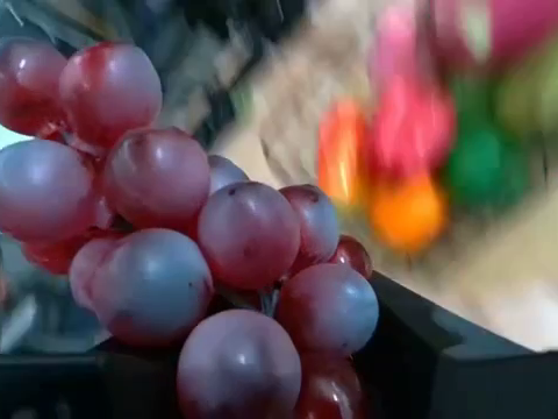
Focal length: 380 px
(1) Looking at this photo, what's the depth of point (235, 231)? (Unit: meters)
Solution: Approx. 0.07 meters.
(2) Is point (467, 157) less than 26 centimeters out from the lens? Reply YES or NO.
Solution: NO.
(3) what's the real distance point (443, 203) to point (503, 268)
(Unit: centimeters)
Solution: Approx. 7 centimeters.
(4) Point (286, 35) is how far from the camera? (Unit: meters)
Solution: Approx. 0.69 meters.
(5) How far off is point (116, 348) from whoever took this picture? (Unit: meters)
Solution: Approx. 0.06 meters.
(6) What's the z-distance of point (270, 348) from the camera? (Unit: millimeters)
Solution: Approx. 63 millimeters.
